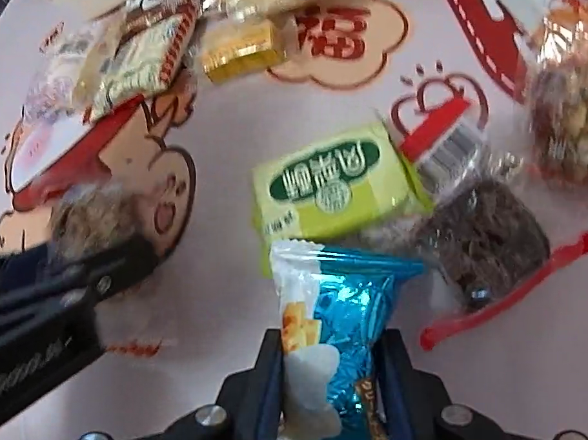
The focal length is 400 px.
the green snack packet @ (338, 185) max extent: 6.1 centimeters
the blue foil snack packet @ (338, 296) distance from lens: 10.9 centimeters
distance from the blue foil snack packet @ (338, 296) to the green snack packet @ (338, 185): 5.2 centimeters
